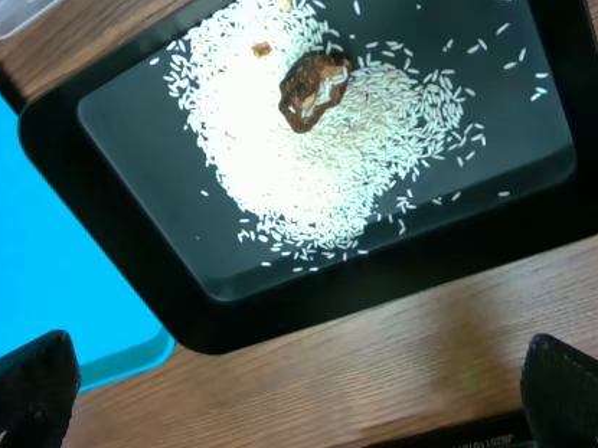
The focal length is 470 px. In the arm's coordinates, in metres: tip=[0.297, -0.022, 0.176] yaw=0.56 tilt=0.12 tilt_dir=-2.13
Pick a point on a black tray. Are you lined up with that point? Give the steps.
Black tray: at (101, 126)
Where the gripper would land: (333, 105)
Error right in the image ≈ -0.139 m
Error up in the image ≈ -0.022 m
Image right, in the arm's axes = (cos(yaw), sin(yaw)) = (cos(0.56), sin(0.56)) = (0.847, 0.531)
Image up, in the arm's axes = (-sin(yaw), cos(yaw)) = (-0.531, 0.847)
Move = error right × image right + error up × image up = -0.139 × (0.847, 0.531) + (-0.022) × (-0.531, 0.847) = (-0.106, -0.092) m
New position = tip + move = (0.297, -0.022) + (-0.106, -0.092) = (0.191, -0.114) m
Length of the move = √((-0.106)² + (-0.092)²) = 0.140 m
Lined up (within 0.02 m)? 0.140 ≥ 0.02, so no
